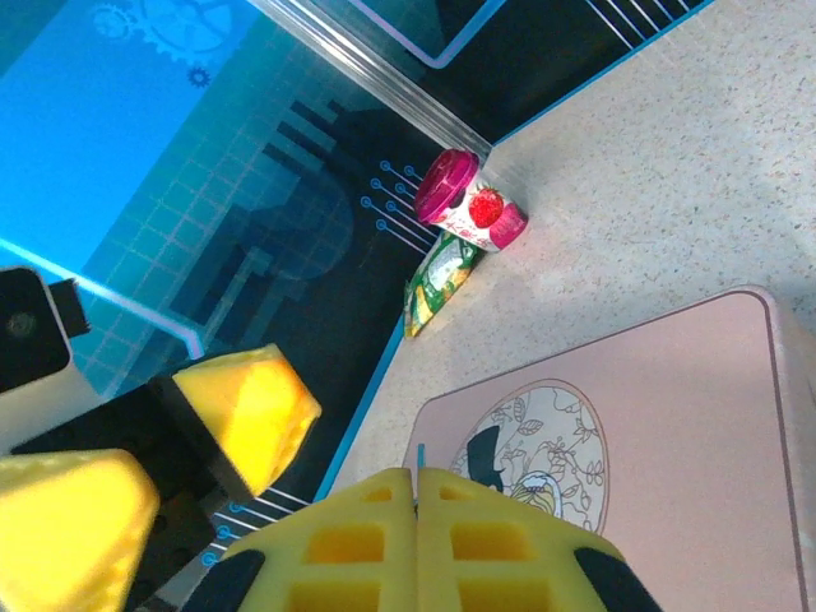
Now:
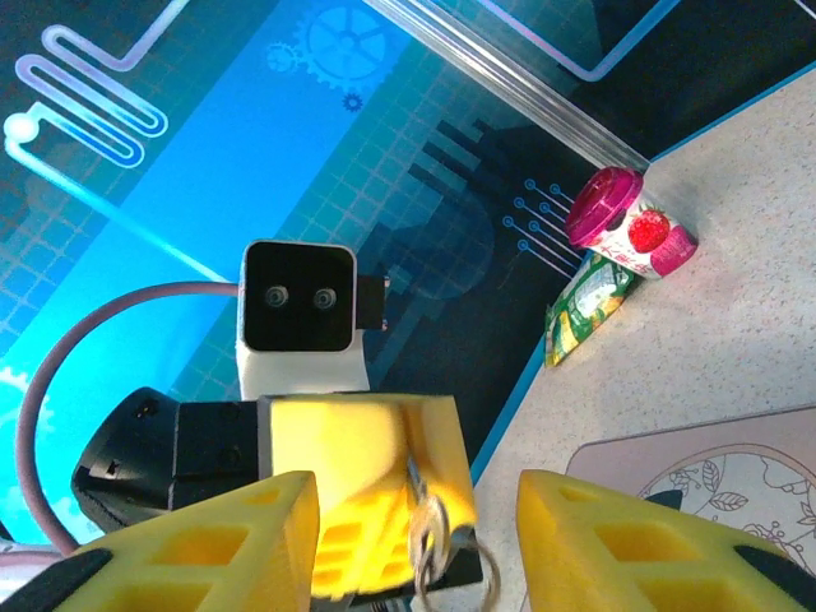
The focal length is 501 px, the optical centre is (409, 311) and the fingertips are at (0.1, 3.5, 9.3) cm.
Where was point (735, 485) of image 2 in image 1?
[535, 413]
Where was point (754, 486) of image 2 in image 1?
[547, 412]
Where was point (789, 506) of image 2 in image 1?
[569, 423]
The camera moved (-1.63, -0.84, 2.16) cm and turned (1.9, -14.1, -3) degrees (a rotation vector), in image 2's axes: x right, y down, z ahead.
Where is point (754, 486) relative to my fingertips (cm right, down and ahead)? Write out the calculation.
Match in image 1: (547, 412)
Lens distortion: small
With the camera's turn undone = (547, 412) rotated by (-1.9, 14.1, 3) degrees = (687, 453)
Parallax in x = 687 - 754 = -67 px
Pixels from centre = 687 - 409 = 278 px
Depth = (focal length * move right - pixels from centre * move ahead) / parallax = (501 * (-1.63) - 278 * 2.16) / (-67) = (-816.63 - 600.48) / (-67) = -1417.11 / (-67) = 21.2 cm
Right of the camera ~ 14.8 cm
Down from the camera ~ 7.5 cm
Offset = (right, down, depth) - fingertips = (14.8, 7.5, 21.2) - (0.1, 3.5, 9.3) = (14.7, 4.0, 11.9) cm
Is that point where the fingertips would close? no
